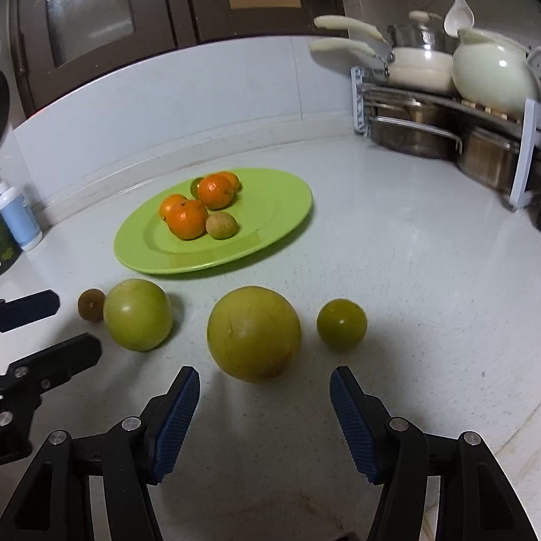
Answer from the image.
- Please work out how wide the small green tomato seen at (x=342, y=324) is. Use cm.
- Best guess: 3.0 centimeters.
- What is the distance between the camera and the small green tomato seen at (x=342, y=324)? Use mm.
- Depth: 142 millimeters.
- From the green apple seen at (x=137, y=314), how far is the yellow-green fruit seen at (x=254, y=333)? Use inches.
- Estimated: 3.1 inches.
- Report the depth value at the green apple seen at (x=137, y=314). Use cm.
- Around 15.2 centimeters.
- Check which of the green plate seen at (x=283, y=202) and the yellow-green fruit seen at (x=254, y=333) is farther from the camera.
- That's the green plate.
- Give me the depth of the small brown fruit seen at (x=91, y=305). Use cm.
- It's 19.1 centimeters away.
